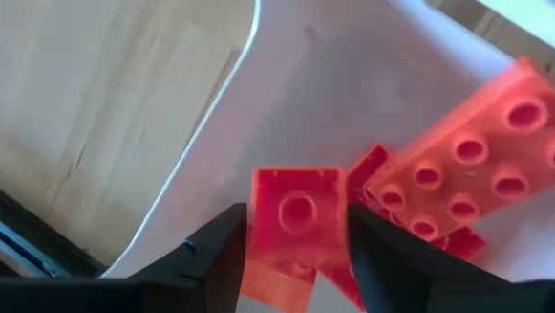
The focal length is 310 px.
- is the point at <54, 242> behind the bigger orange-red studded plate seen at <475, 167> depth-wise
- Yep.
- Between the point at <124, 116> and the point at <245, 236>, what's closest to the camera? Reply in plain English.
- Looks like the point at <245, 236>.
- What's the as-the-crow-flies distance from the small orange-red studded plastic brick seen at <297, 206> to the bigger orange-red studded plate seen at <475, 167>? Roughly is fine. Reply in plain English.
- That's roughly 57 millimeters.
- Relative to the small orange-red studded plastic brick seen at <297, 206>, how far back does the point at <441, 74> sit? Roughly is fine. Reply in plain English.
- Looks like 52 millimeters.
